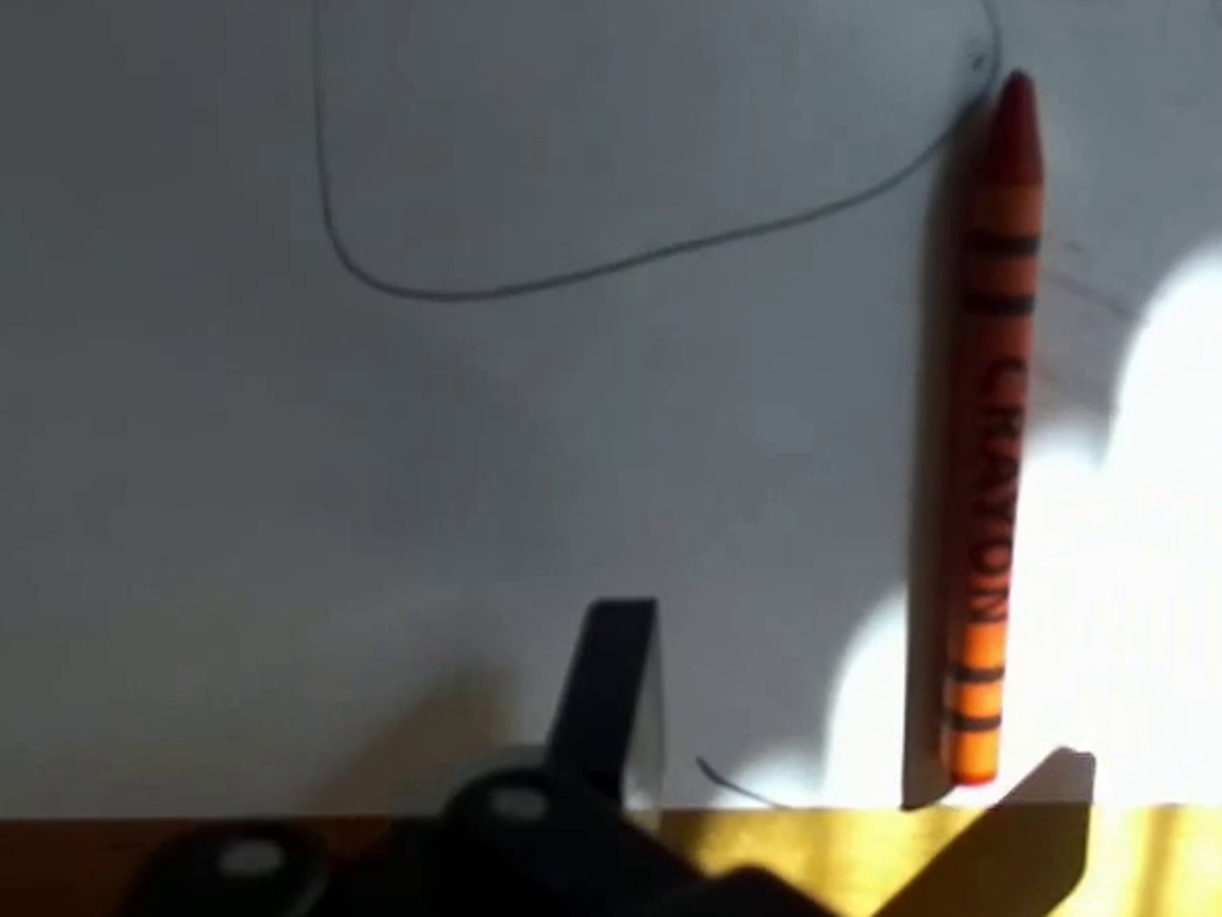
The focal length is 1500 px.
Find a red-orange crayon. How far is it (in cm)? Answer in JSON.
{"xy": [993, 453], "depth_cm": 16.8}
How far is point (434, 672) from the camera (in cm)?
16.8
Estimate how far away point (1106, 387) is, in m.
0.174
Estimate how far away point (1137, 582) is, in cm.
18.4
